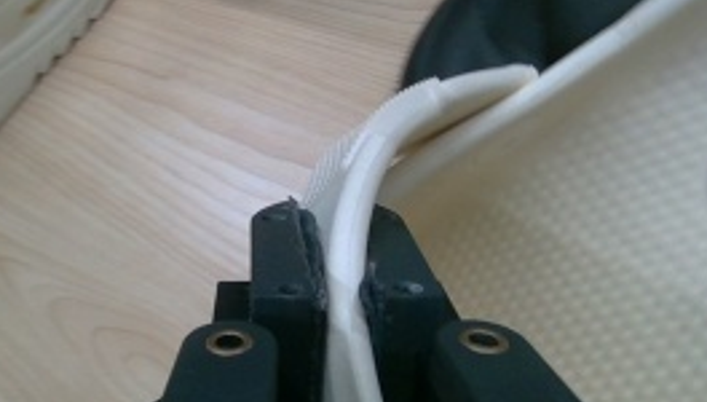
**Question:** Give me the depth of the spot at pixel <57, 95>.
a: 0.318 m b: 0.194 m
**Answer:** a: 0.318 m

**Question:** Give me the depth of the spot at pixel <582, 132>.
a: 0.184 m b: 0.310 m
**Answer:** a: 0.184 m

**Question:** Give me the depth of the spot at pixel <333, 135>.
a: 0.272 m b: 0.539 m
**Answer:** a: 0.272 m

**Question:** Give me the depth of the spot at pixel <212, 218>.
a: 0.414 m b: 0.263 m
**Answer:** b: 0.263 m

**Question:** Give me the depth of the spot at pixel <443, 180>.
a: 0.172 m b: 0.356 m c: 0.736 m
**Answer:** a: 0.172 m

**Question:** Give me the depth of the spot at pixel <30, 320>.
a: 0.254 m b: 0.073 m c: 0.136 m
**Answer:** a: 0.254 m

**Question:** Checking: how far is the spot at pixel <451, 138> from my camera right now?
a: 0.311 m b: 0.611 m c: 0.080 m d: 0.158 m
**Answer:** d: 0.158 m

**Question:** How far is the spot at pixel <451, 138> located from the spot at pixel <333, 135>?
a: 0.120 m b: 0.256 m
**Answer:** a: 0.120 m

